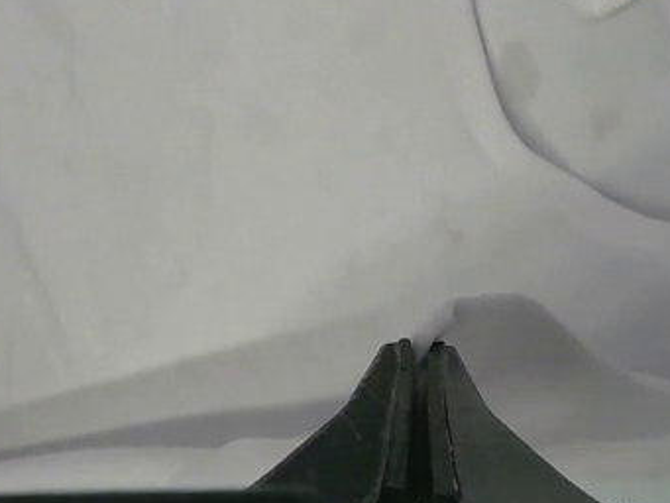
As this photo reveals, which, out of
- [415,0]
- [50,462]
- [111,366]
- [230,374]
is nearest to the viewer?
[415,0]

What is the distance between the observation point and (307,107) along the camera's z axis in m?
0.307

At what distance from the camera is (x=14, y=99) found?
0.408 m

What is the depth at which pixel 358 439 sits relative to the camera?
0.315 ft

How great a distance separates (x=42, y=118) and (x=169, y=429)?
0.165 m

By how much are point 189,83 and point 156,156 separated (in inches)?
1.56

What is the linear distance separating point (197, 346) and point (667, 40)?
0.799 ft

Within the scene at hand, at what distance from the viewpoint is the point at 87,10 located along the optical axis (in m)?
0.365

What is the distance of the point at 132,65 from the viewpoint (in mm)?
356

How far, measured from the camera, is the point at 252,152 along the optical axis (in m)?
0.327

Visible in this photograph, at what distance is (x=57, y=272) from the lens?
41.7cm

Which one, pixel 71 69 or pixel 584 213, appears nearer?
pixel 584 213

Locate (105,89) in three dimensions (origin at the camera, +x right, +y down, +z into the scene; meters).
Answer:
(-0.104, -0.074, 0.369)

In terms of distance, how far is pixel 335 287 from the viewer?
0.316 metres

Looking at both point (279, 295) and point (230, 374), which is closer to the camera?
point (279, 295)

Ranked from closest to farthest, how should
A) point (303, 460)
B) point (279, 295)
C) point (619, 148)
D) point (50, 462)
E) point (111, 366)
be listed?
point (303, 460), point (619, 148), point (279, 295), point (111, 366), point (50, 462)

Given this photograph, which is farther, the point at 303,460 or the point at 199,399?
the point at 199,399

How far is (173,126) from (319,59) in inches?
3.28

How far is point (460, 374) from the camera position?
0.406ft

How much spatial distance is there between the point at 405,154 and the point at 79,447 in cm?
26.7

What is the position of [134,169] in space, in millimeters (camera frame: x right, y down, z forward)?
(-91, -37, 369)

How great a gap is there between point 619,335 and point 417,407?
159mm

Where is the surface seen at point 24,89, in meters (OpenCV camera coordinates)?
(-0.152, -0.080, 0.402)
